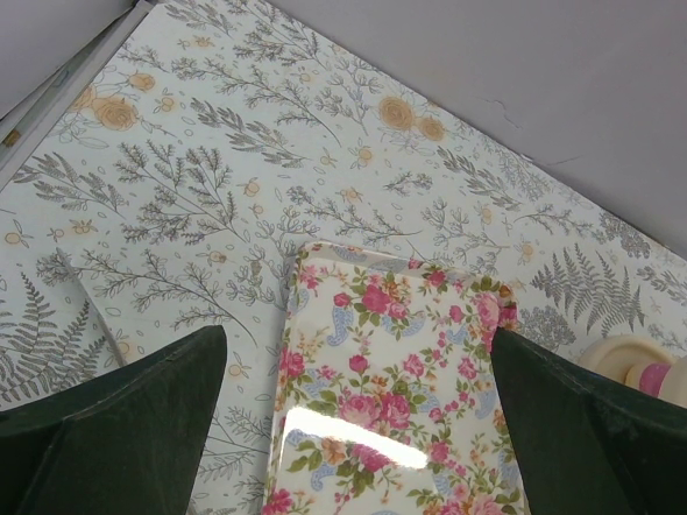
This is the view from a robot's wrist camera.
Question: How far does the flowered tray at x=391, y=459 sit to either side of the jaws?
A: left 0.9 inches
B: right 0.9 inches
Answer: B: right 0.9 inches

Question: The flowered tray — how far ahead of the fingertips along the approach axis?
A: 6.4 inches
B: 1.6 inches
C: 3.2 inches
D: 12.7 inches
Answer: B: 1.6 inches

